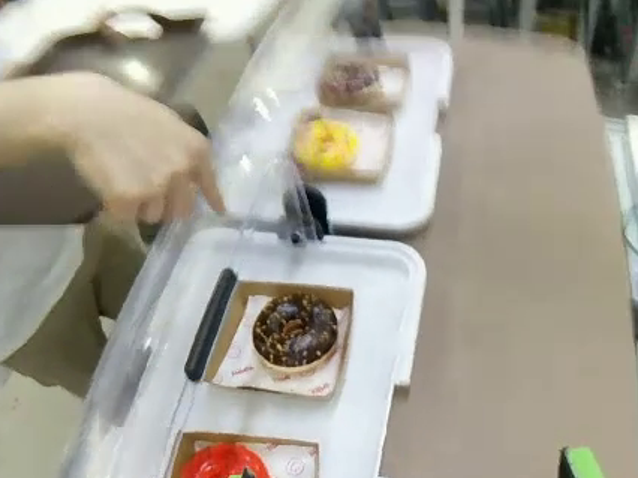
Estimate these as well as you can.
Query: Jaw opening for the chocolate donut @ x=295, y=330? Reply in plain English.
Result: The width of the chocolate donut @ x=295, y=330 is 9.0 cm.
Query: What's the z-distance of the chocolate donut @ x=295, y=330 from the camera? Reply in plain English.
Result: From where the picture was taken, the chocolate donut @ x=295, y=330 is about 57.6 cm away.
